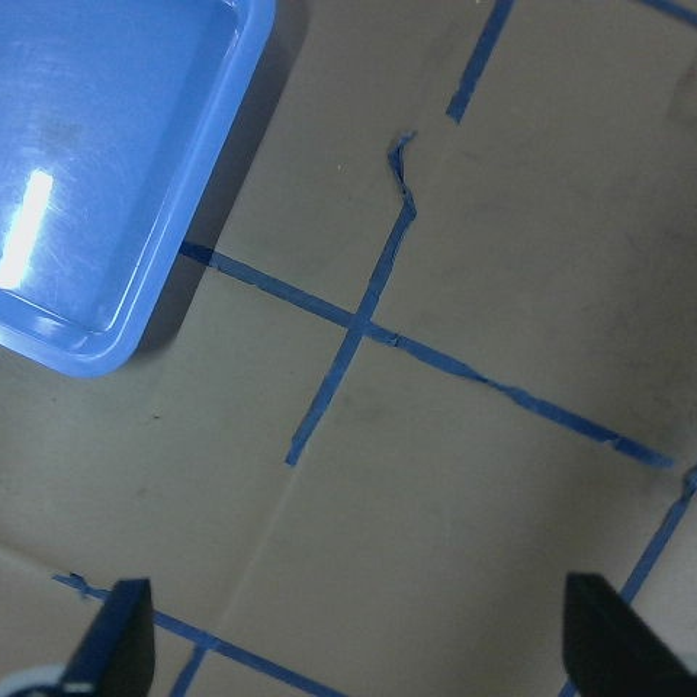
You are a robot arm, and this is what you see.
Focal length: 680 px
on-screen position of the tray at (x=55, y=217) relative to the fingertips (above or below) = above
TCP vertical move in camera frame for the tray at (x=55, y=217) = up
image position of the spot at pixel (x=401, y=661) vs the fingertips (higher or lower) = lower
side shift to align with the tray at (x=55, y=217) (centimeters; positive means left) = 16
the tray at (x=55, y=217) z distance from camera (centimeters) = 41
